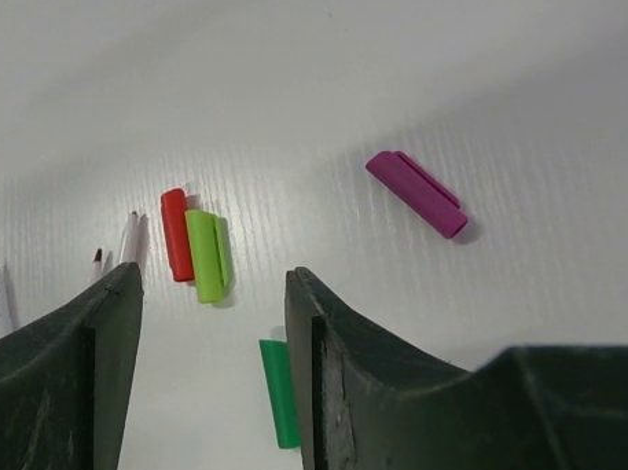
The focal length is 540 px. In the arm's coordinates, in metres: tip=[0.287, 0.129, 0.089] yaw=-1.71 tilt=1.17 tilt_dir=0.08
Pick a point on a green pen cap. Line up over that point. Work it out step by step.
Green pen cap: at (274, 352)
Where the gripper would land: (319, 294)
Error right in the picture: about -0.017 m
Error up in the picture: about -0.023 m
Picture right, in the arm's axes = (cos(yaw), sin(yaw)) = (cos(-1.71), sin(-1.71)) = (-0.139, -0.990)
Picture up, in the arm's axes = (-sin(yaw), cos(yaw)) = (0.990, -0.139)
Move = error right * picture right + error up * picture up = -0.017 * (-0.139, -0.990) + (-0.023) * (0.990, -0.139) = (-0.020, 0.020) m
Goal = tip + move = (0.287, 0.129) + (-0.020, 0.020) = (0.267, 0.149) m
Length of the move = sqrt((-0.020)^2 + 0.020^2) = 0.028 m
Lined up before moving (within 0.02 m)? 0.028 >= 0.02, so no
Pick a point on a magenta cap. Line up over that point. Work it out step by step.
Magenta cap: at (399, 173)
Where the gripper would land: (319, 294)
Error right in the picture: about 0.035 m
Error up in the picture: about 0.043 m
Picture right, in the arm's axes = (cos(yaw), sin(yaw)) = (cos(-1.71), sin(-1.71)) = (-0.139, -0.990)
Picture up, in the arm's axes = (-sin(yaw), cos(yaw)) = (0.990, -0.139)
Move = error right * picture right + error up * picture up = 0.035 * (-0.139, -0.990) + 0.043 * (0.990, -0.139) = (0.038, -0.041) m
Goal = tip + move = (0.287, 0.129) + (0.038, -0.041) = (0.325, 0.088) m
Length of the move = sqrt(0.038^2 + (-0.041)^2) = 0.056 m
Lined up before moving (within 0.02 m)? 0.056 >= 0.02, so no
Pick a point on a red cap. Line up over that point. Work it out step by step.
Red cap: at (173, 201)
Where the gripper would land: (319, 294)
Error right in the picture: about -0.065 m
Error up in the picture: about 0.044 m
Picture right, in the arm's axes = (cos(yaw), sin(yaw)) = (cos(-1.71), sin(-1.71)) = (-0.139, -0.990)
Picture up, in the arm's axes = (-sin(yaw), cos(yaw)) = (0.990, -0.139)
Move = error right * picture right + error up * picture up = -0.065 * (-0.139, -0.990) + 0.044 * (0.990, -0.139) = (0.053, 0.058) m
Goal = tip + move = (0.287, 0.129) + (0.053, 0.058) = (0.340, 0.187) m
Length of the move = sqrt(0.053^2 + 0.058^2) = 0.079 m
Lined up before moving (within 0.02 m)? 0.079 >= 0.02, so no
